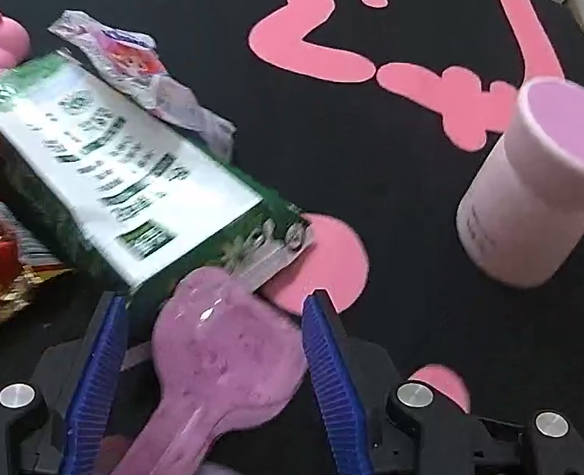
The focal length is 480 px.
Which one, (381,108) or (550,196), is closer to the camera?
(550,196)

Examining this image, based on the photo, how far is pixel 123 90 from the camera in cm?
16.8

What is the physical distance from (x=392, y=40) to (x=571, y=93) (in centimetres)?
14.6

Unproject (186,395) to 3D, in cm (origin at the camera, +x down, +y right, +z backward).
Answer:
(4.3, -2.7, -12.2)

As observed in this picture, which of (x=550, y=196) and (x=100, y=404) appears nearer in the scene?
(x=100, y=404)

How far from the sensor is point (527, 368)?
159mm

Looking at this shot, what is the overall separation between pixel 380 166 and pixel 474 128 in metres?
0.063

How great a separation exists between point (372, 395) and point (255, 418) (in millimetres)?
54

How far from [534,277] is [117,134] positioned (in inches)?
6.83

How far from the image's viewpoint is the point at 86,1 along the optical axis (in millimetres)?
289

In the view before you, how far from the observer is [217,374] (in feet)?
0.409

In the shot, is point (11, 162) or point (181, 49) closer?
point (11, 162)

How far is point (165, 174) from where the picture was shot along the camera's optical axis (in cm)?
16.0

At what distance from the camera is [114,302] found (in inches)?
4.34

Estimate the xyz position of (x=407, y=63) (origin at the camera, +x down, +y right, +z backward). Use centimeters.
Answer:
(-9.8, 6.9, -25.9)

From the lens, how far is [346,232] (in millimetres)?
188

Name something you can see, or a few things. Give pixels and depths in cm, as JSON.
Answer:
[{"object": "pink plastic wrapper", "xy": [212, 386], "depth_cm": 12.3}]

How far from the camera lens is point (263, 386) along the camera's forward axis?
0.129 meters
